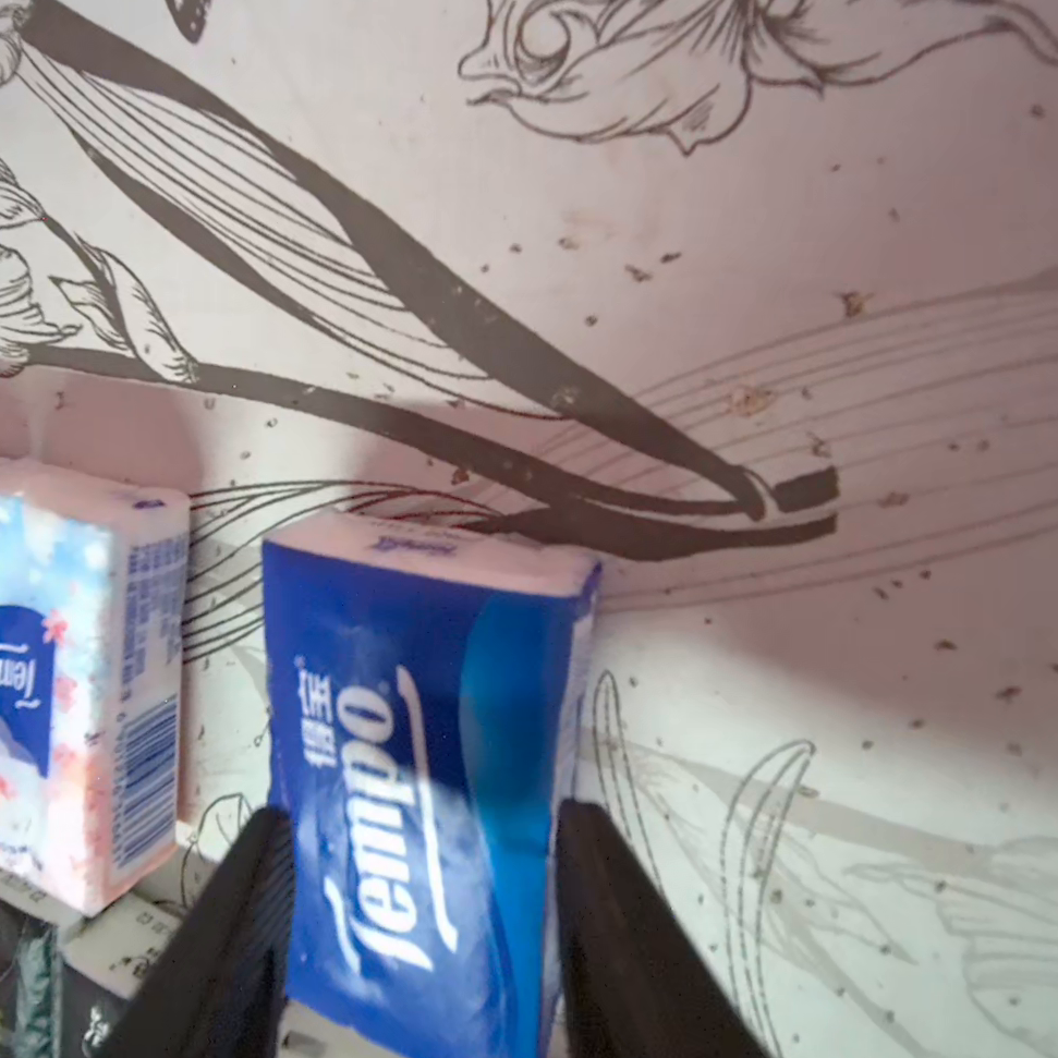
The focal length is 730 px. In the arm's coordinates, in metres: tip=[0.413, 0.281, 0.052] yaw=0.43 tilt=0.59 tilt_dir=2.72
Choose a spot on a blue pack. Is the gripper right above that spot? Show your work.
Blue pack: at (424, 628)
Where the gripper would land: (447, 822)
Offset right in the image ≈ -0.004 m
Offset up in the image ≈ 0.026 m
Image right, in the arm's axes = (cos(yaw), sin(yaw)) = (cos(0.43), sin(0.43)) = (0.909, 0.417)
Image up, in the arm's axes = (-sin(yaw), cos(yaw)) = (-0.417, 0.909)
Move = offset right × image right + offset up × image up = -0.004 × (0.909, 0.417) + 0.026 × (-0.417, 0.909) = (-0.014, 0.022) m
Target = tip + move = (0.413, 0.281) + (-0.014, 0.022) = (0.399, 0.303) m
Length of the move = √((-0.014)² + 0.022²) = 0.026 m
Lined up (within 0.02 m)? 0.026 ≥ 0.02, so no
